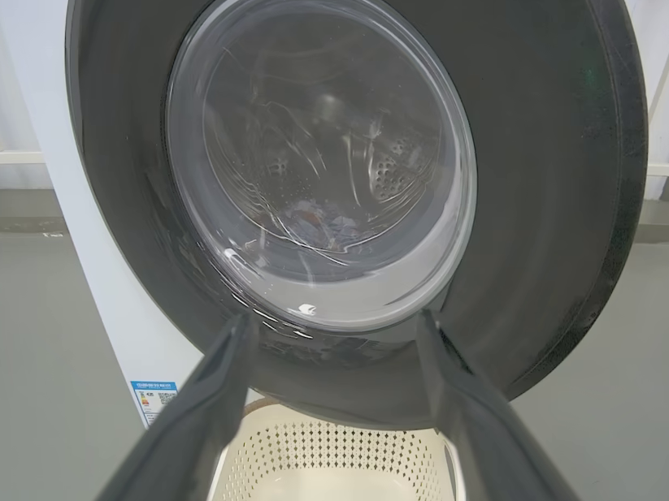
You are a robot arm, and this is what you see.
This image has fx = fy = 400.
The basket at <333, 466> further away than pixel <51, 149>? yep
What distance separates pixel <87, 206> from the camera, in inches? About 16.4 inches from the camera.
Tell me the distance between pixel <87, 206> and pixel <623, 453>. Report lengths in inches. Close to 31.5 inches.
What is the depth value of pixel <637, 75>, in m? 0.178 meters.
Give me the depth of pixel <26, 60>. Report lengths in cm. Estimated at 33.6 centimeters.
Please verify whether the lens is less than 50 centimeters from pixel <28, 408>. nope
